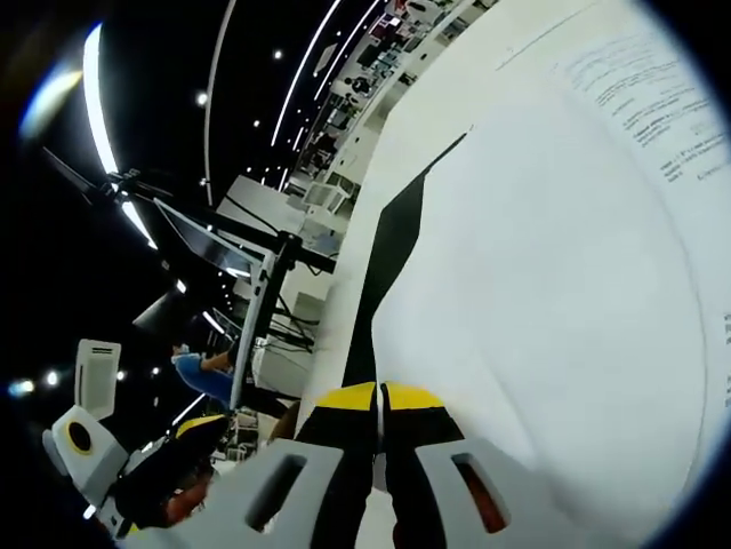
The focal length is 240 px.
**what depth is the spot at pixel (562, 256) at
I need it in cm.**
The camera is 8.5cm from the spot at pixel (562, 256).

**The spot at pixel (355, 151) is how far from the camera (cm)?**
About 229.2cm from the camera.

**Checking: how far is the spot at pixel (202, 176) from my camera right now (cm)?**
It's about 301.9cm away.

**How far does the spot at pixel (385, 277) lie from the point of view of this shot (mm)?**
That's 263mm.

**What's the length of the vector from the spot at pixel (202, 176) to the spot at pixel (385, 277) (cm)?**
roughly 434.1cm

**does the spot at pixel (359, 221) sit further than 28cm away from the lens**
Yep

